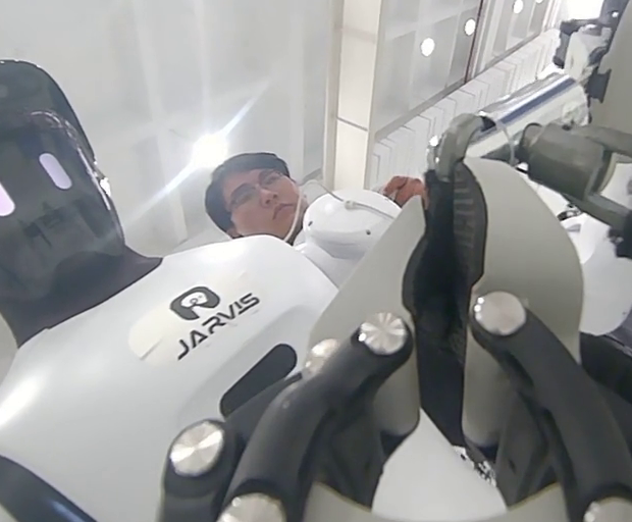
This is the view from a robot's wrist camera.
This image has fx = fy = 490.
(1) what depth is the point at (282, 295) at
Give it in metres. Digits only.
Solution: 0.430
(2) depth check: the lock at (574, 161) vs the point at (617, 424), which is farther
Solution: lock at (574, 161)
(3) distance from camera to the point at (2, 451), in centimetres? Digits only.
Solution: 38.7
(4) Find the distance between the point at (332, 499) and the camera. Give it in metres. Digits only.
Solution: 0.067
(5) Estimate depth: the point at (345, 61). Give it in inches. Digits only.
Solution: 192.0
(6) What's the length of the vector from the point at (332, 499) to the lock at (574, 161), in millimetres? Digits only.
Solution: 94
